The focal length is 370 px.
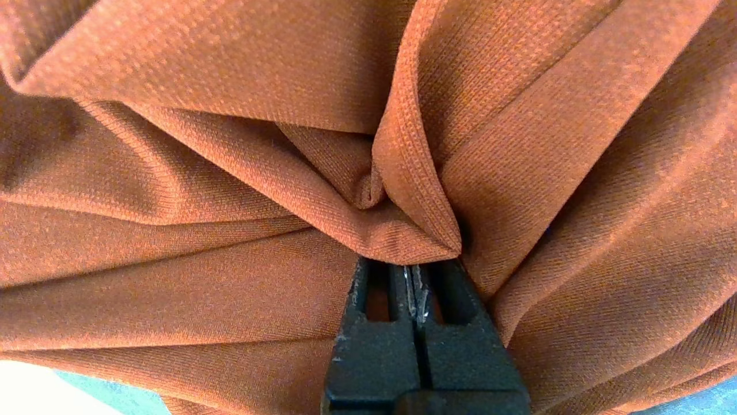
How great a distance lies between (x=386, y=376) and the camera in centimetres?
7.0

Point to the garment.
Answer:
[230, 86]

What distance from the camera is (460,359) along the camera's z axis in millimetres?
73
